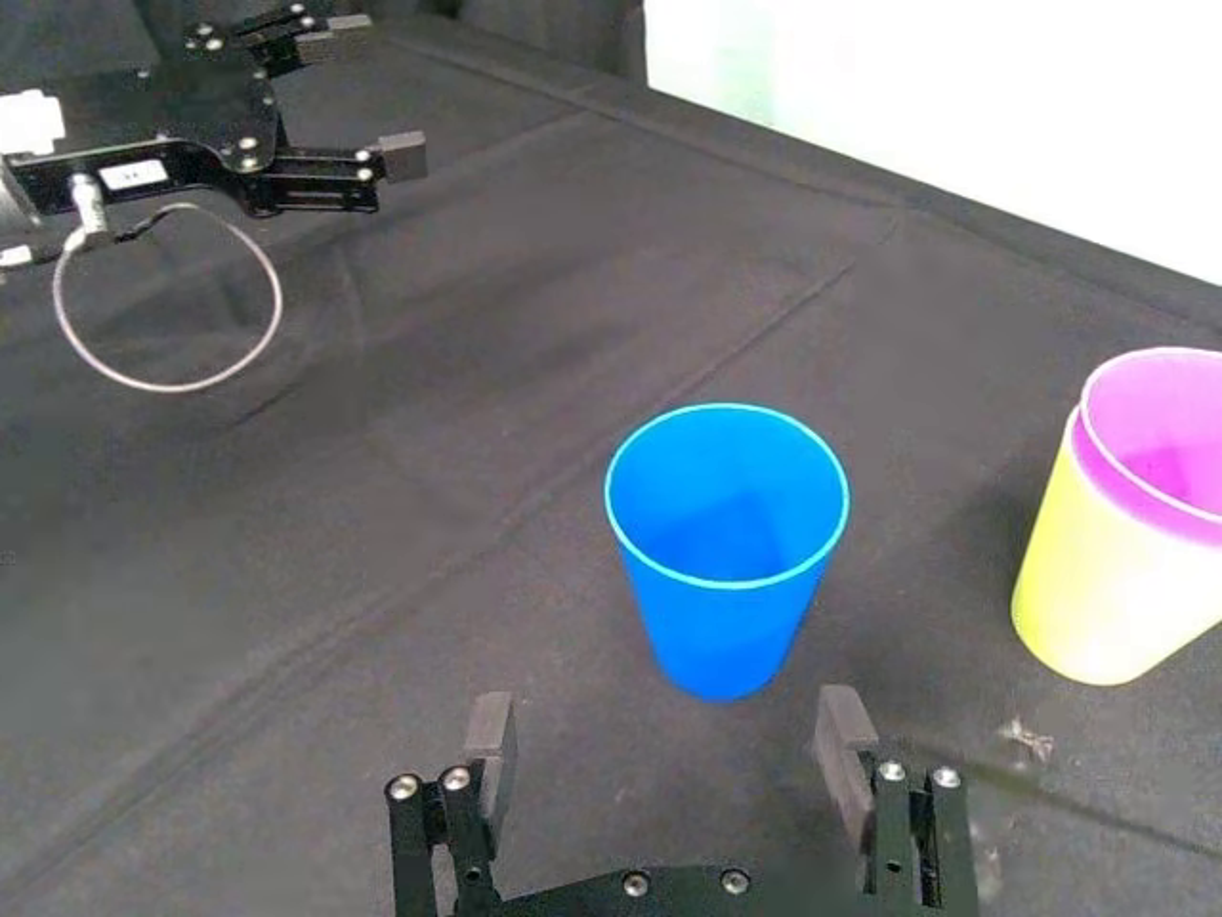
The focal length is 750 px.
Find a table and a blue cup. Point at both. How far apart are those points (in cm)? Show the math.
Table: at (382, 478), depth ~ 32.4 cm
Blue cup: at (726, 545), depth ~ 25.8 cm
Difference across the image ~ 14.0 cm
Depth difference = 32.4 - 25.8 = 6.6 cm
Straight-line distance = sqrt(difference across the image**2 + depth difference**2) = sqrt(14.0**2 + 6.6**2) = 15.5 cm
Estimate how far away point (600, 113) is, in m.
0.554
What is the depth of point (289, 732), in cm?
24.9
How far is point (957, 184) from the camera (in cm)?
71.5
